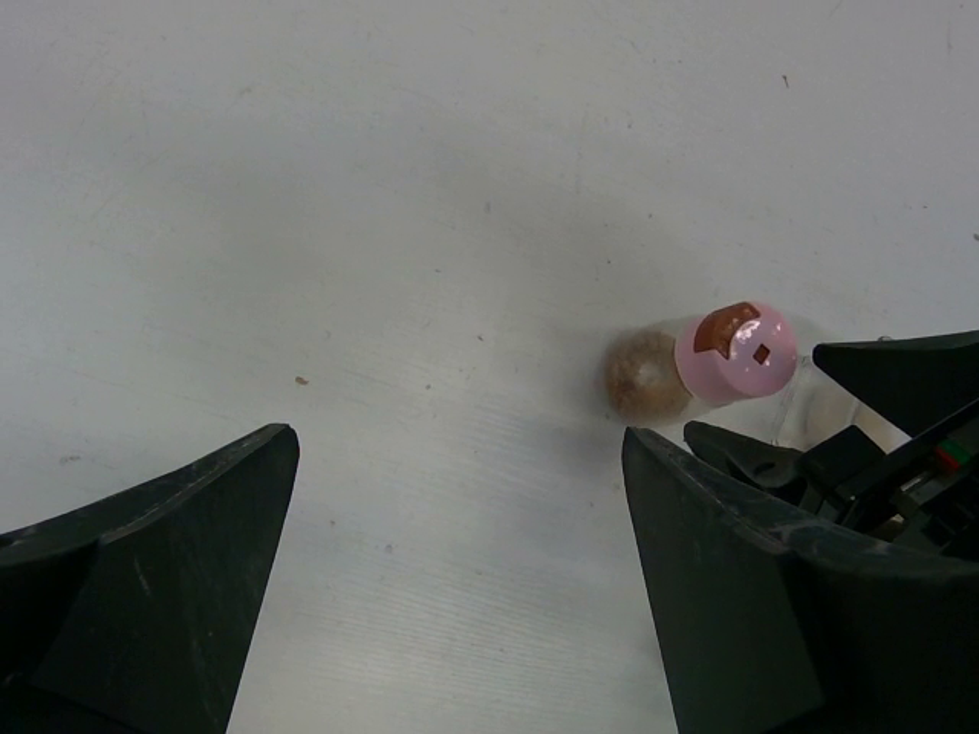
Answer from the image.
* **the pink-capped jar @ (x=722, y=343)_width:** 4.7 centimeters
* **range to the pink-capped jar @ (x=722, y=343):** 27.9 centimeters
